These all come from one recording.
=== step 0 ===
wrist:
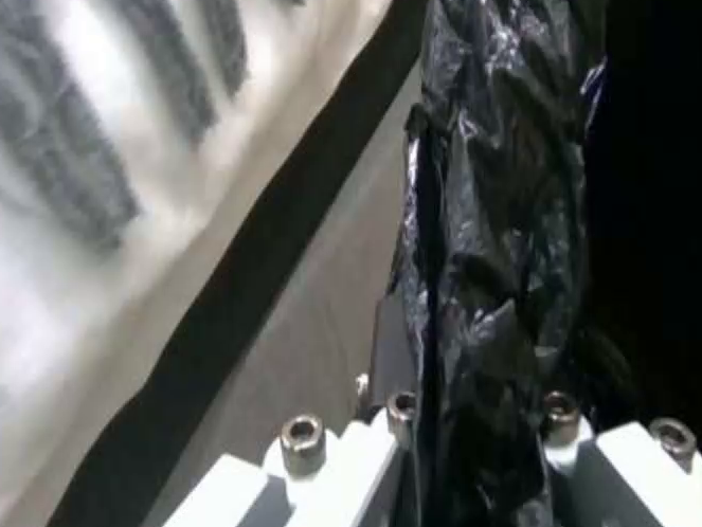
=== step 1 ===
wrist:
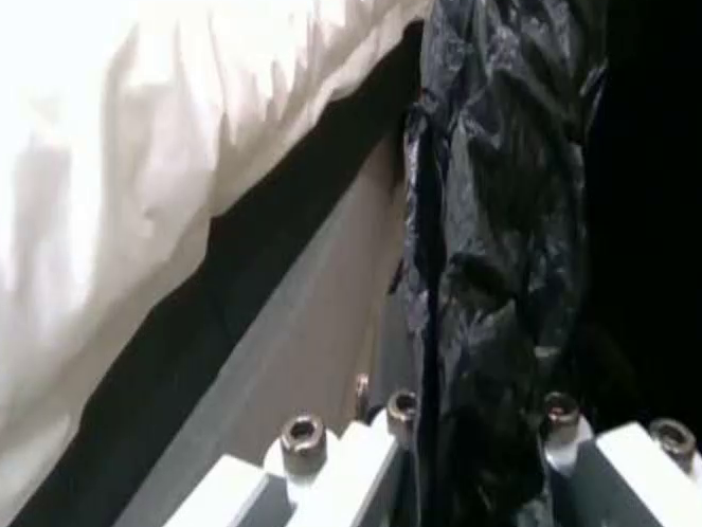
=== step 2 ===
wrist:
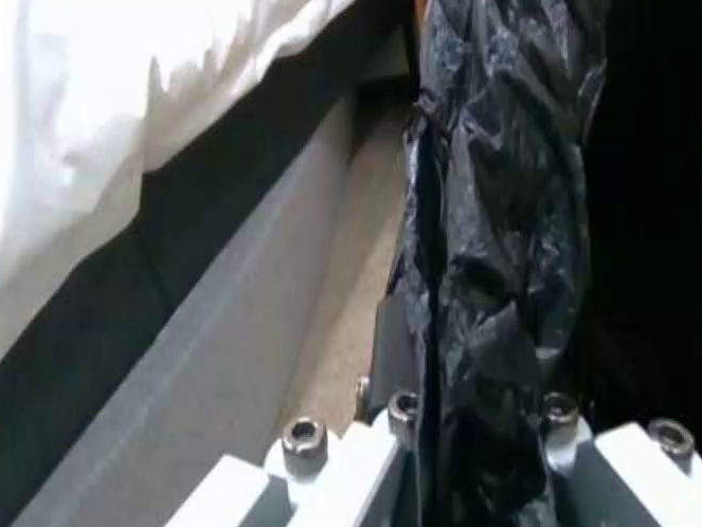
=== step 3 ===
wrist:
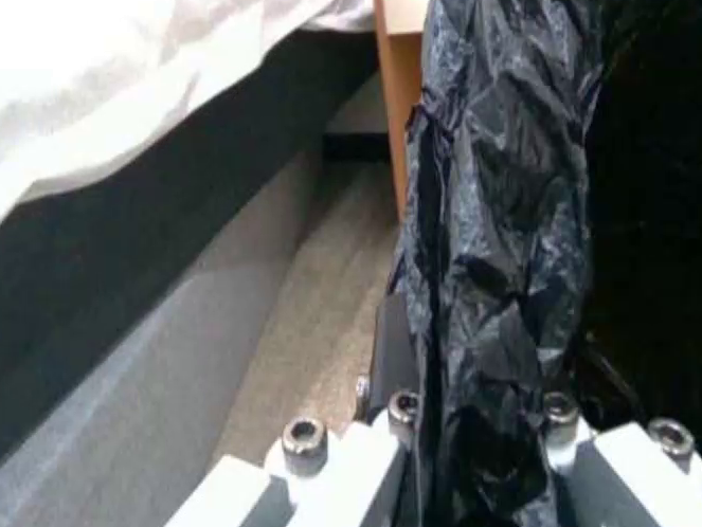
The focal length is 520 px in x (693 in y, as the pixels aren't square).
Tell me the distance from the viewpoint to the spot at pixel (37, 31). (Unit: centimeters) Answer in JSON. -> {"estimate_cm": 33.3}
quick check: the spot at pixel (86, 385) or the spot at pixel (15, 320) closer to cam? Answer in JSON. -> {"estimate": "spot at pixel (15, 320)"}
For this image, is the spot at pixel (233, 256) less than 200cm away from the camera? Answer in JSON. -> {"estimate": true}
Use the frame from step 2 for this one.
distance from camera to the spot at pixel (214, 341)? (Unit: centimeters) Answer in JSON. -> {"estimate_cm": 58.4}
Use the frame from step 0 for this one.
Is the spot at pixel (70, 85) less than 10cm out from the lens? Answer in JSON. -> {"estimate": false}
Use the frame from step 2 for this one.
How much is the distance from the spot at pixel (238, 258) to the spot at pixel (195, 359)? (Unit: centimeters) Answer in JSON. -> {"estimate_cm": 12.2}
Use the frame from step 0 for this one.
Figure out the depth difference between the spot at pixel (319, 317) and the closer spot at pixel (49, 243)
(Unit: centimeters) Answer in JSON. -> {"estimate_cm": 27.2}
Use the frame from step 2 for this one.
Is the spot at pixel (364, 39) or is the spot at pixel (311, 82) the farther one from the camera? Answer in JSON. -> {"estimate": "spot at pixel (364, 39)"}
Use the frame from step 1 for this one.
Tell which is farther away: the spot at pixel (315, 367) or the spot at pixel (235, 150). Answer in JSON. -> {"estimate": "spot at pixel (315, 367)"}
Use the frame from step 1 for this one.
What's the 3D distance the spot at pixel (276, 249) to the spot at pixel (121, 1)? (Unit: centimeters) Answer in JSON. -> {"estimate_cm": 28.9}
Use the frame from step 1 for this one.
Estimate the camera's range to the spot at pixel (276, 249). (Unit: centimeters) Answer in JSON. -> {"estimate_cm": 65.5}
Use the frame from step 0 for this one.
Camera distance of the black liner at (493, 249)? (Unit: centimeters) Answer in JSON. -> {"estimate_cm": 10.1}
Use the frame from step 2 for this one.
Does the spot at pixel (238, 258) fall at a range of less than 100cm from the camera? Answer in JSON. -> {"estimate": true}
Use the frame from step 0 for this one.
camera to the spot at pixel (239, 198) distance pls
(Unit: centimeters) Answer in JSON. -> {"estimate_cm": 36.1}
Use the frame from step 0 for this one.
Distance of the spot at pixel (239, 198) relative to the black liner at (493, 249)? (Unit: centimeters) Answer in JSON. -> {"estimate_cm": 28.0}
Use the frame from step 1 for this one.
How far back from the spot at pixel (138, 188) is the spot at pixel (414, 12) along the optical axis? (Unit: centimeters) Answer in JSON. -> {"estimate_cm": 46.4}
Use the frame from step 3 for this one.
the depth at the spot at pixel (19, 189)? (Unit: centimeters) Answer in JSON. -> {"estimate_cm": 33.6}
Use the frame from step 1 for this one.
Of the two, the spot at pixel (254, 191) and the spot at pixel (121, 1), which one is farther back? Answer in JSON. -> {"estimate": "spot at pixel (254, 191)"}
